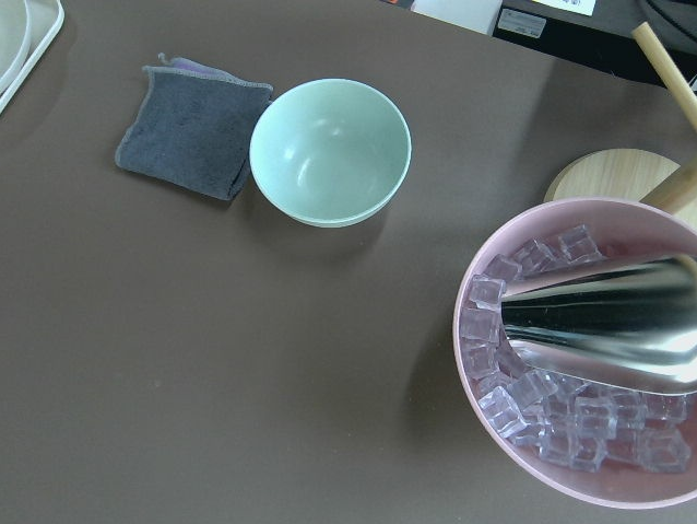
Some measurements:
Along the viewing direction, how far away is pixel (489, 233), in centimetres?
44.7 cm.
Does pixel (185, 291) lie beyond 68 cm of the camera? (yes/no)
No.
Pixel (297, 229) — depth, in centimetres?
45.9 cm.
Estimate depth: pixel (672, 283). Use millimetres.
316 mm.
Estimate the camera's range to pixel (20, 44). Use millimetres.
511 mm.
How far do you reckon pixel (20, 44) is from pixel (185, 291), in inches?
12.5 in.
